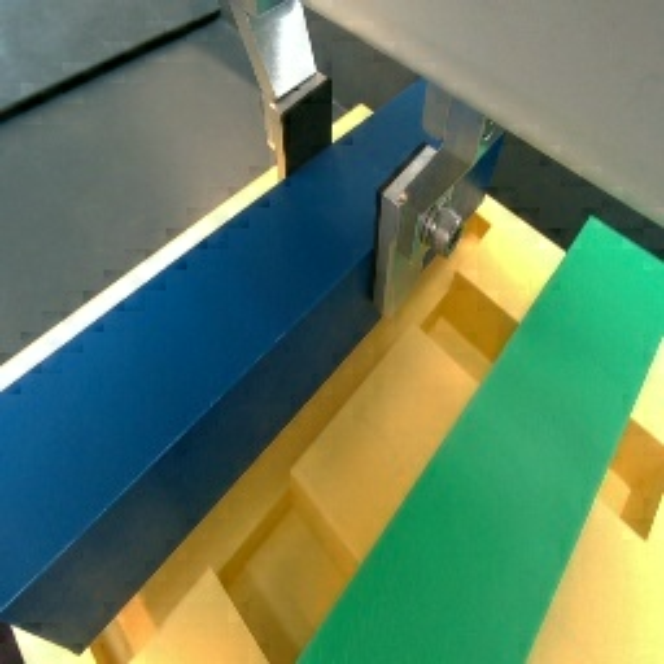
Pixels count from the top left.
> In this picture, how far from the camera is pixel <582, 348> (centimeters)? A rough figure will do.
The depth is 13 cm.
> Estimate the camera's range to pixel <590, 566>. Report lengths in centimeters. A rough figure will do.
Roughly 13 cm from the viewpoint.
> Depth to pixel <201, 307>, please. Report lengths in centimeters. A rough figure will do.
It's roughly 11 cm from the lens.
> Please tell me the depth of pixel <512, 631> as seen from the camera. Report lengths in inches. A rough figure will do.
About 4 in.
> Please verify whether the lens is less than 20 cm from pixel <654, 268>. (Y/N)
Y
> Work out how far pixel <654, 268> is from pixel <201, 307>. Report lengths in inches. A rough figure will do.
My estimate is 6 in.
